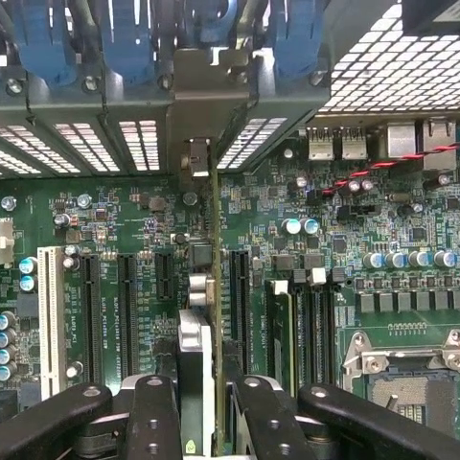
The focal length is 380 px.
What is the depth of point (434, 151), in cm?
15.9
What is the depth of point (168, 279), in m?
0.203
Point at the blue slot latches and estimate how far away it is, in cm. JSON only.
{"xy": [127, 29], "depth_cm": 8.8}
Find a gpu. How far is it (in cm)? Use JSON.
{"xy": [198, 297], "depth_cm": 15.6}
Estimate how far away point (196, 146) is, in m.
0.136
